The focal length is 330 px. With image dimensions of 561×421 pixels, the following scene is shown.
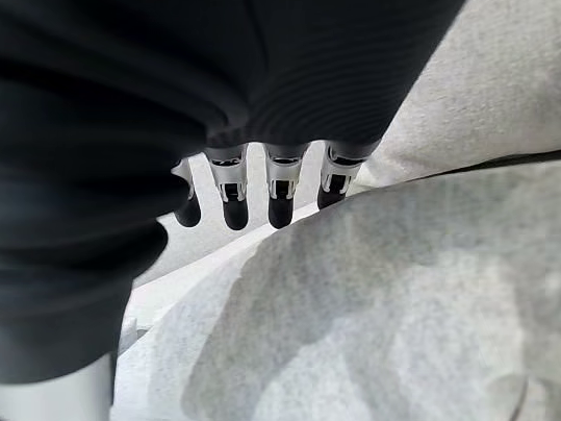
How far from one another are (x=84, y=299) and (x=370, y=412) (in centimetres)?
8.9

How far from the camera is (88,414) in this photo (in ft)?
0.213

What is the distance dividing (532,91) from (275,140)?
0.132 m

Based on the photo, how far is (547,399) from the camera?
91mm

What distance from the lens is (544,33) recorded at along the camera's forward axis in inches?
5.55

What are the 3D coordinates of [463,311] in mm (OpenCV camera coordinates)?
(58, 32, 105)

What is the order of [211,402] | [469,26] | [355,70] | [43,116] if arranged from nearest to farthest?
[43,116] → [355,70] → [211,402] → [469,26]

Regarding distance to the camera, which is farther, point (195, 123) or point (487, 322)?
point (487, 322)

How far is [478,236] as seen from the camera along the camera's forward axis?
0.117m

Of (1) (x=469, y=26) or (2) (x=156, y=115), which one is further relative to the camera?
(1) (x=469, y=26)

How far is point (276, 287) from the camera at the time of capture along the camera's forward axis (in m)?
0.141

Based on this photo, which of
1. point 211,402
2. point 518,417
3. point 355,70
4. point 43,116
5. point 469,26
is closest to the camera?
point 43,116

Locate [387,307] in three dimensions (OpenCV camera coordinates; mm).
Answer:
(38, 35, 117)

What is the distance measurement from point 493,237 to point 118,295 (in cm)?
11.7

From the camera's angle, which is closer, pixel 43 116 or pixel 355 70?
pixel 43 116

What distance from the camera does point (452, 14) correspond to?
5.9 cm

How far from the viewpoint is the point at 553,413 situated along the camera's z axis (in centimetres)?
8.9

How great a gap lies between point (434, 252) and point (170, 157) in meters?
0.100

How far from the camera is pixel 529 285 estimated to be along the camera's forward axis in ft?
0.340

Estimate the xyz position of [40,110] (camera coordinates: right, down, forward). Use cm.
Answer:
(-3.2, -1.3, 4.3)

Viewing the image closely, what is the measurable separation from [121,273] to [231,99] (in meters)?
0.039

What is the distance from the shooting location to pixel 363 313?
0.120m
